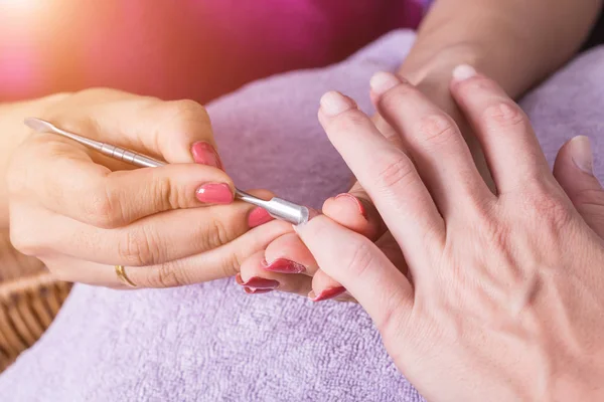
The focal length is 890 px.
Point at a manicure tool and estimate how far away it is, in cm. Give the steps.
Position in the image: (148, 162)
Edges: (25, 120), (309, 218)
Size in the image = sqrt((309 - 25)^2 + (218 - 120)^2) = 300 px
Real size ≈ 12.0 cm
Distance from the camera = focal length * real size / size in the image = 890 * 12.0 / 300 = 35.6 cm
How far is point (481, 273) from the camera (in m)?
0.341
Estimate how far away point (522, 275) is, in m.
0.339
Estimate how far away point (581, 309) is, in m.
0.334
